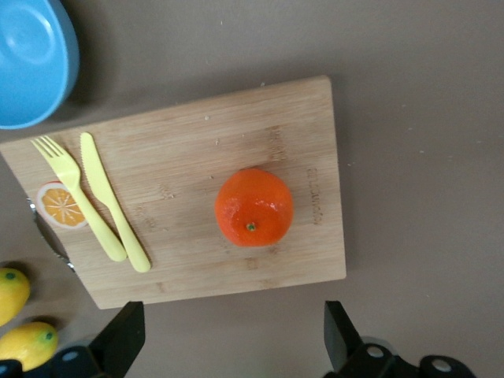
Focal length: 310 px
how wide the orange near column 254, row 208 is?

About 72 mm

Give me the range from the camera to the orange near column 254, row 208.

About 263 mm

